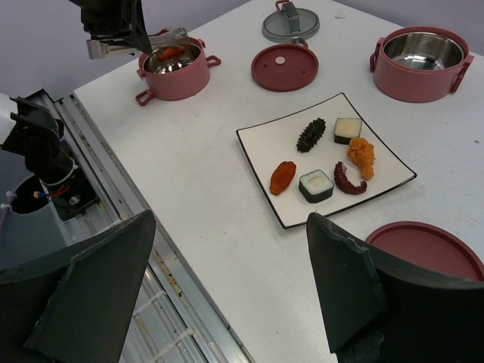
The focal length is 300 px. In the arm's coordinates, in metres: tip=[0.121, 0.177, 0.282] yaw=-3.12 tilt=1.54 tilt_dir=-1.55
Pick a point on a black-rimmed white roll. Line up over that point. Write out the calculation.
Black-rimmed white roll: pixel (315, 184)
Where the gripper would land: (267, 331)
Offset right in the image ≈ 0.081 m
Offset up in the image ≈ 0.187 m
Image right, in the arm's axes = (cos(yaw), sin(yaw)) = (cos(-3.12), sin(-3.12)) = (-1.000, -0.022)
Image up, in the arm's axes = (-sin(yaw), cos(yaw)) = (0.022, -1.000)
Move = offset right × image right + offset up × image up = 0.081 × (-1.000, -0.022) + 0.187 × (0.022, -1.000) = (-0.077, -0.189) m
Goal = tip + move = (0.121, 0.177) + (-0.077, -0.189) = (0.044, -0.012) m
Distance to move = √((-0.077)² + (-0.189)²) = 0.204 m
Lined up before moving (within 0.02 m)? 0.204 ≥ 0.02, so no
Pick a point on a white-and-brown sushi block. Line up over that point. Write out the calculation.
White-and-brown sushi block: pixel (348, 131)
Where the gripper would land: (267, 331)
Offset right in the image ≈ 0.149 m
Offset up in the image ≈ 0.291 m
Image right, in the arm's axes = (cos(yaw), sin(yaw)) = (cos(-3.12), sin(-3.12)) = (-1.000, -0.022)
Image up, in the arm's axes = (-sin(yaw), cos(yaw)) = (0.022, -1.000)
Move = offset right × image right + offset up × image up = 0.149 × (-1.000, -0.022) + 0.291 × (0.022, -1.000) = (-0.143, -0.294) m
Goal = tip + move = (0.121, 0.177) + (-0.143, -0.294) = (-0.022, -0.117) m
Distance to move = √((-0.143)² + (-0.294)²) = 0.327 m
Lined up before moving (within 0.02 m)? 0.327 ≥ 0.02, so no
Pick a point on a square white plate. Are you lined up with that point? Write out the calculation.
Square white plate: pixel (261, 147)
Where the gripper would land: (267, 331)
Offset right in the image ≈ 0.003 m
Offset up in the image ≈ 0.287 m
Image right, in the arm's axes = (cos(yaw), sin(yaw)) = (cos(-3.12), sin(-3.12)) = (-1.000, -0.022)
Image up, in the arm's axes = (-sin(yaw), cos(yaw)) = (0.022, -1.000)
Move = offset right × image right + offset up × image up = 0.003 × (-1.000, -0.022) + 0.287 × (0.022, -1.000) = (0.003, -0.287) m
Goal = tip + move = (0.121, 0.177) + (0.003, -0.287) = (0.124, -0.110) m
Distance to move = √(0.003² + (-0.287)²) = 0.287 m
Lined up (within 0.02 m)? 0.287 ≥ 0.02, so no
